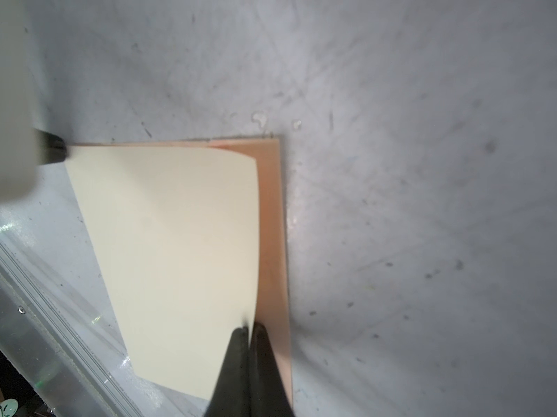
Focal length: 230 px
> quick q: pixel [495, 122] farther from cam than pixel [381, 319]? (yes/no)
No.
> quick q: pixel [129, 401] farther from cam than pixel [28, 25]? (yes/no)
Yes.
> quick q: pixel [412, 88] farther from cam than pixel [344, 335]? (yes/no)
No.
> Roughly how far is pixel [495, 122] from pixel [229, 52] in the actual scene in cm? Number only.
5.7
> Estimate how far from the lens pixel [229, 52] is. (in cm) Number only.
5.7
> If I drew a straight line from pixel [381, 319] to pixel [344, 335], how long would it be in cm? Number only.
1.4
